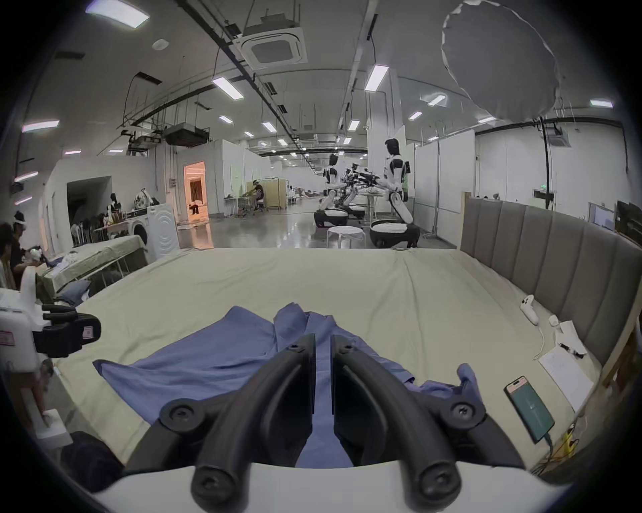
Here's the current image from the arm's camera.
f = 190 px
range to pixel 258,305 (m): 0.54
estimated 3D distance, pixel 392,206 to pixel 258,305 (m): 2.50
viewer distance to pixel 437,170 (m): 2.78
camera depth of pixel 166,200 (m): 5.55
pixel 462,179 distance from viewpoint (m): 2.12
closer one (pixel 382,104, pixel 392,206): pixel 392,206
depth to pixel 291,244 (m): 3.18
